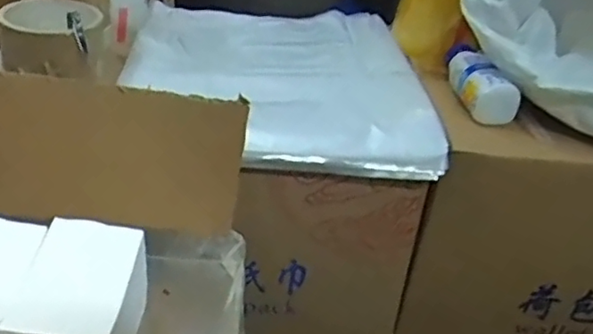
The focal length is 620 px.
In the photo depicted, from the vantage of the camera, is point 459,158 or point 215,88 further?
point 215,88

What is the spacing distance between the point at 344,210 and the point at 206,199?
190 mm

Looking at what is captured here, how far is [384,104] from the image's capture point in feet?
2.116

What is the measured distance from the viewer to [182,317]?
490 mm

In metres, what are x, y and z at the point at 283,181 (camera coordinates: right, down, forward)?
(-0.014, 0.015, 0.636)

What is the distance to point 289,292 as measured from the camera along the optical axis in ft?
2.328

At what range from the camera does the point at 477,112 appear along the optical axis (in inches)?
26.38

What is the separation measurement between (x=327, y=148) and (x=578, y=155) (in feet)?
0.799

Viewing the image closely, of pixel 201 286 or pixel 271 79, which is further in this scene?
pixel 271 79

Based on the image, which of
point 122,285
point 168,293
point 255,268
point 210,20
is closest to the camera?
point 122,285

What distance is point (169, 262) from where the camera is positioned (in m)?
0.529

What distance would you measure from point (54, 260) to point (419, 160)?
1.171ft

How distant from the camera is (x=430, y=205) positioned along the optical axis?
660mm

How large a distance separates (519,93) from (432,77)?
5.76 inches

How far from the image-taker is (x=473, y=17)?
25.44 inches

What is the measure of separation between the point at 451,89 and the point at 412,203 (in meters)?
0.159

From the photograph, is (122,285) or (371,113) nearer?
(122,285)

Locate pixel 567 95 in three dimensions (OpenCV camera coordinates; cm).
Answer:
(25.7, -6.9, 61.4)

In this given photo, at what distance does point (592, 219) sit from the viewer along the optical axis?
2.168ft

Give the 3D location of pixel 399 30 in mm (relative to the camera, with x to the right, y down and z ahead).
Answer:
(137, -182, 837)

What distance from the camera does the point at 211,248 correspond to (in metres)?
0.543

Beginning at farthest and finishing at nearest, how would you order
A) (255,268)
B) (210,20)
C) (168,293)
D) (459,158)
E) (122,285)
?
(210,20) → (255,268) → (459,158) → (168,293) → (122,285)

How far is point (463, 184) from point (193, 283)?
286 millimetres
